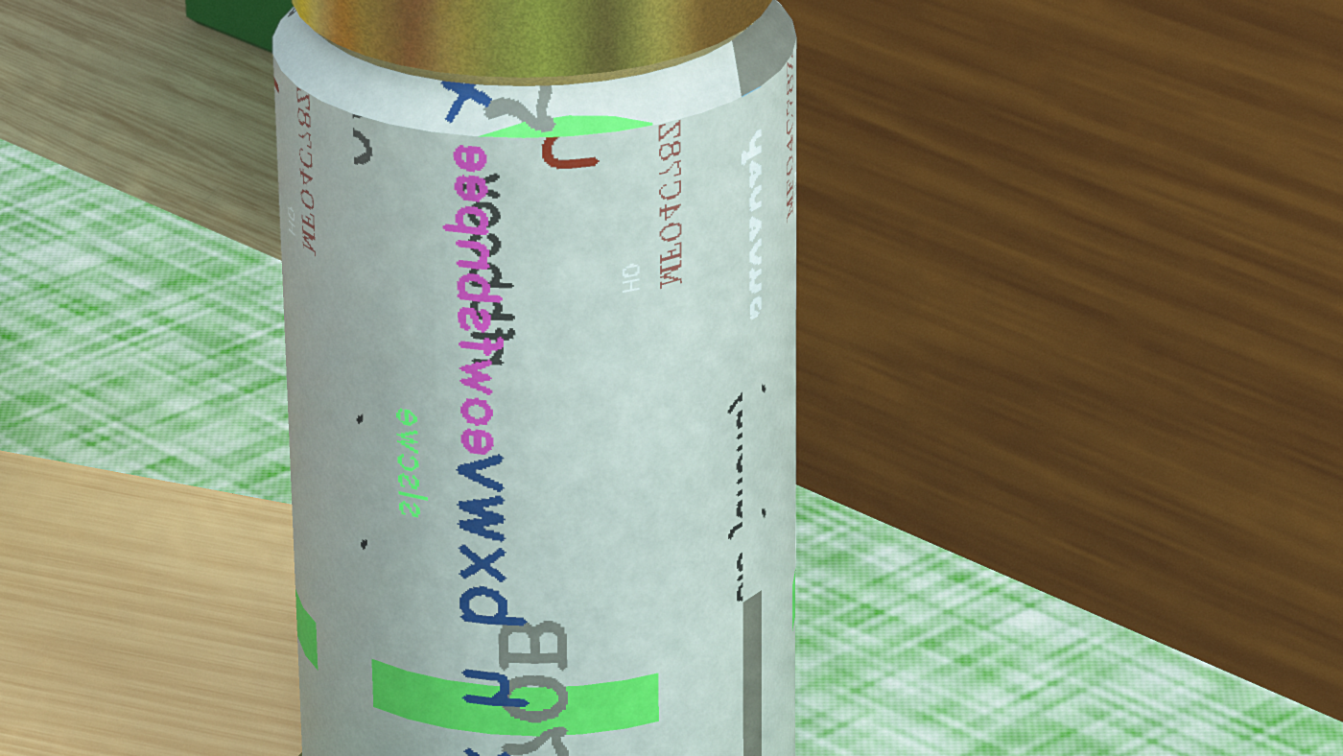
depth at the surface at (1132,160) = 117.6 centimeters.
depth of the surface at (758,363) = 71.6 centimeters.
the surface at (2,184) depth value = 97.2 centimeters.
